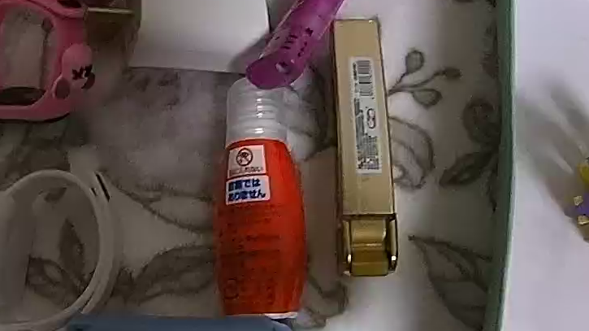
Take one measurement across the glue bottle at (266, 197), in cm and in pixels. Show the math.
Real span ≈ 2.6 cm
Opposite edges: (215, 200), (303, 196)
Apparent span = sqrt((303 - 215)^2 + (200 - 196)^2) = 88 px
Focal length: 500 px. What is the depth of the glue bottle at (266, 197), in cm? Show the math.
Distance from the camera = focal length * real span / apparent span = 500 * 2.6 / 88 = 14.8 cm
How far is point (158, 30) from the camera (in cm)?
13.9
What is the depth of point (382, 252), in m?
0.135
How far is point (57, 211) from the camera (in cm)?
17.2
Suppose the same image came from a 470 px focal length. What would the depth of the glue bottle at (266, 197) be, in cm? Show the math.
Distance from the camera = focal length * real span / apparent span = 470 * 2.6 / 88 = 13.9 cm
